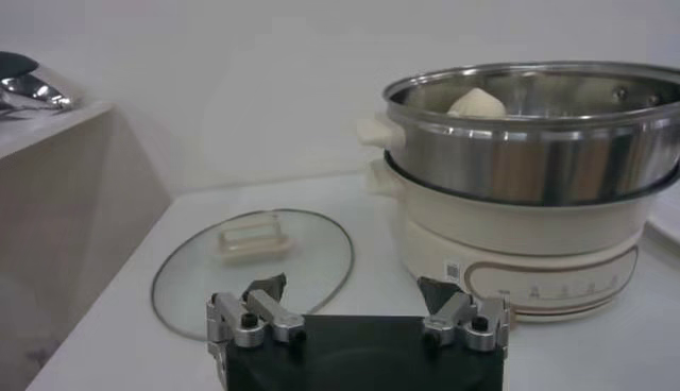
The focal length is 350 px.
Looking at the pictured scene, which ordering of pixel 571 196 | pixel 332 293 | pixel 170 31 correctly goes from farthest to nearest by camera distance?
pixel 170 31
pixel 332 293
pixel 571 196

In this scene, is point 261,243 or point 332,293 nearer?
point 332,293

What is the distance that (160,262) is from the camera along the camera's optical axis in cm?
52.3

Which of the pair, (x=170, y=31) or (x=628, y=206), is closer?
(x=628, y=206)

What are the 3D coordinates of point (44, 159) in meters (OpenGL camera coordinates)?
(-0.594, 0.073, -0.691)

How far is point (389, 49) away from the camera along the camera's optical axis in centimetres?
63.3

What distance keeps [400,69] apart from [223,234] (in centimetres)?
42.9

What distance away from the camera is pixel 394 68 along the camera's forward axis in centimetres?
65.0

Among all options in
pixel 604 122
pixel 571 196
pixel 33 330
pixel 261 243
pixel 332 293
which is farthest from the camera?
pixel 33 330

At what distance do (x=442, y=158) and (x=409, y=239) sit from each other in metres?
0.126

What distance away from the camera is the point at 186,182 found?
73.9 cm

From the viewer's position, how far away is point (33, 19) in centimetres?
57.8

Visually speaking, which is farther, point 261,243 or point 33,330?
point 33,330

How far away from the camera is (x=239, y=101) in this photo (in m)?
0.665

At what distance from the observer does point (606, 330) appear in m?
0.345

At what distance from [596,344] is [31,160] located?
95.9 cm

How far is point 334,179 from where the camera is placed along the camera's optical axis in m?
0.719

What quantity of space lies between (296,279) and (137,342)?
0.635 feet

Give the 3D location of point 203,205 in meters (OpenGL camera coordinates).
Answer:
(-0.267, -0.017, -0.677)

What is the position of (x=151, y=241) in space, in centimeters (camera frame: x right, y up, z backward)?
(-31.8, -7.5, -58.3)

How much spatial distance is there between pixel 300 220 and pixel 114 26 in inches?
18.05

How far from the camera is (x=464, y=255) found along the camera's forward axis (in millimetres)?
344

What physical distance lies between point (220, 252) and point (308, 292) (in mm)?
142
